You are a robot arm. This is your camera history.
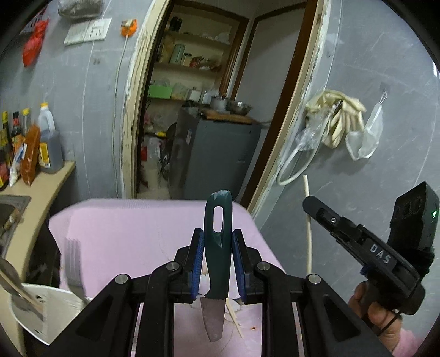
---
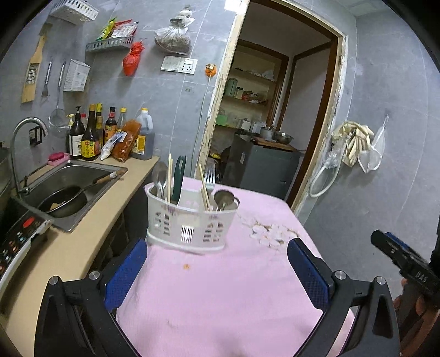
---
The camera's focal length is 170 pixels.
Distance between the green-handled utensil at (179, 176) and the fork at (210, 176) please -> 7.4 centimetres.
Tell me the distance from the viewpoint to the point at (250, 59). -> 170.2 centimetres.
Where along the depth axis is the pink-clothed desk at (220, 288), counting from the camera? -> 29.5 centimetres.
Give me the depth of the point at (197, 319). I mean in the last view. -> 22.4 centimetres.
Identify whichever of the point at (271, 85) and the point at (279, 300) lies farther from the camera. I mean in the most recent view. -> The point at (271, 85).
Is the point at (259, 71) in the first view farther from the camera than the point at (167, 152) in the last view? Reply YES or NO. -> YES.
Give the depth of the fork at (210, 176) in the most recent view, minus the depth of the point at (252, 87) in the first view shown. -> -87.6 centimetres.
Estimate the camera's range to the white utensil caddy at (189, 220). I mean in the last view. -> 32.0 centimetres.
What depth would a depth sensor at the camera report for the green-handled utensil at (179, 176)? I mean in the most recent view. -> 35.7 centimetres.
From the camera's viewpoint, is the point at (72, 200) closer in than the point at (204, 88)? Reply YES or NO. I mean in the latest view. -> YES.
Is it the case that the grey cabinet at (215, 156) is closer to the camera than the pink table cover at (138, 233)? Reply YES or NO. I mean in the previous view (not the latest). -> NO.
